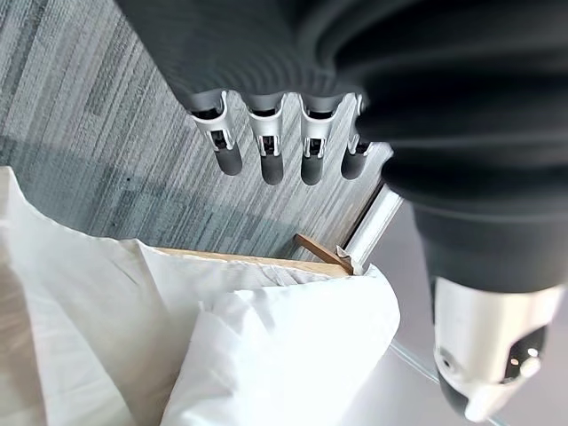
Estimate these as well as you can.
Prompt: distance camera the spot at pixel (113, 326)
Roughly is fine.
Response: 27 cm, roughly.

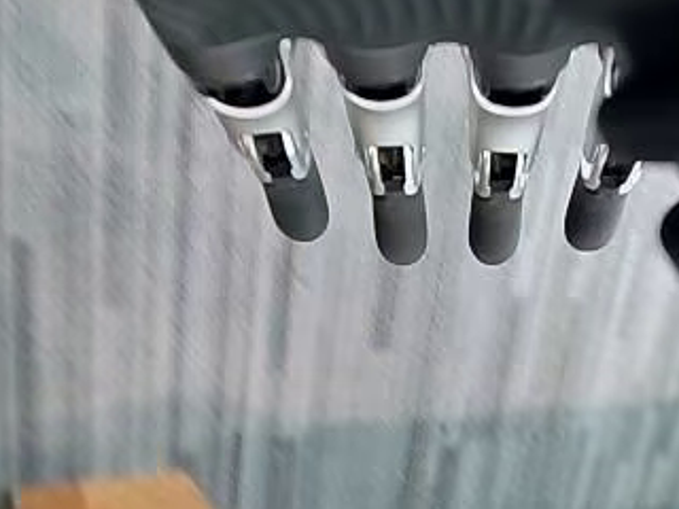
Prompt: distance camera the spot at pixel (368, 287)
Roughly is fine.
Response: 70 cm, roughly.

